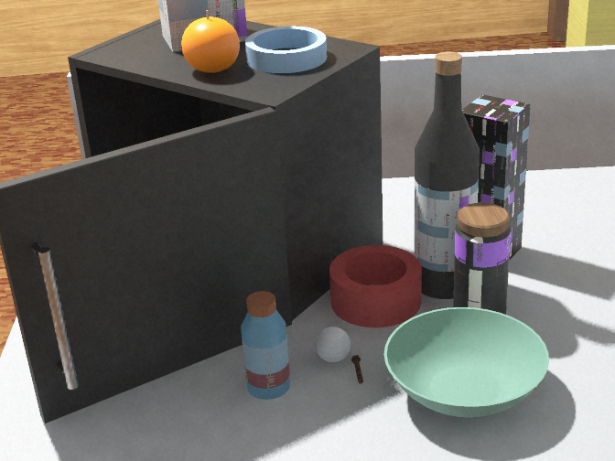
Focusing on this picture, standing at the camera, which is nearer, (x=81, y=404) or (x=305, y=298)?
(x=81, y=404)

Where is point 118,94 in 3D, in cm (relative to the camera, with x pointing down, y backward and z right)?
(-17.6, -131.5, -24.4)

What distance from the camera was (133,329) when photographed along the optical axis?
1086 mm

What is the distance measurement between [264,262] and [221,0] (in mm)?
331

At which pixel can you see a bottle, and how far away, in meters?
(443, 178), 1.159 meters

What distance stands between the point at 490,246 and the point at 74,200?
0.453 meters

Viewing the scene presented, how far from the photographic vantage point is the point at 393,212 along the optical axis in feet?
4.720

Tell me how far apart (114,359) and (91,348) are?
3.2 centimetres

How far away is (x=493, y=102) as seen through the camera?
1.241 m

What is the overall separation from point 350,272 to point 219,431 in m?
0.291

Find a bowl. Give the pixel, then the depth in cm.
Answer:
[466,360], 112.4 cm

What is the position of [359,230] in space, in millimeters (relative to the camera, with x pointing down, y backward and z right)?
(-1, -1298, 67)

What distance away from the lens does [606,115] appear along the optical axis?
1689mm

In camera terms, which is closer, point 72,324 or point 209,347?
point 72,324

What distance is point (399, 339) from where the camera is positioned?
1.107 m

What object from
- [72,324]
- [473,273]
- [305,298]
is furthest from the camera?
[305,298]

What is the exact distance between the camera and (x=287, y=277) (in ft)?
3.850

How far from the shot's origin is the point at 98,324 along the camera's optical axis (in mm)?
1060

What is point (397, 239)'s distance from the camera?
54.08 inches
